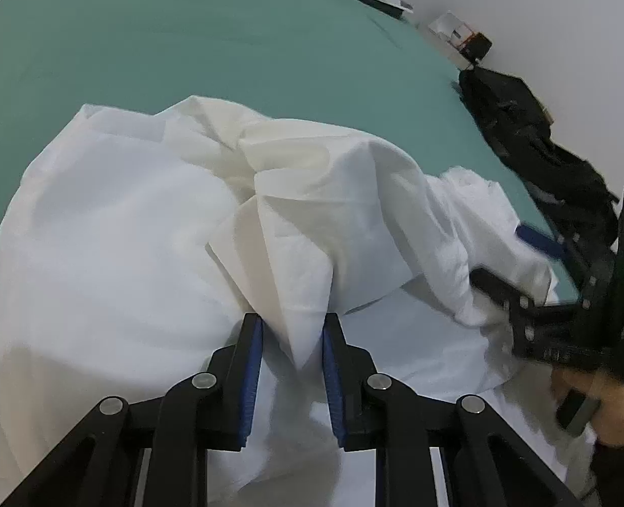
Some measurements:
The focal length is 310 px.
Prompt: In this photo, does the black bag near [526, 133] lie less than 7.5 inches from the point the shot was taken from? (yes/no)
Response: no

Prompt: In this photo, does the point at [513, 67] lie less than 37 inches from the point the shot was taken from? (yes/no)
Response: no

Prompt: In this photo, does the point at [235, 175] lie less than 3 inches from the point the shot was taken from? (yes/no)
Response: no

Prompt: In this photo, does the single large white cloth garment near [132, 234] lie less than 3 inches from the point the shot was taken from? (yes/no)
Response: no

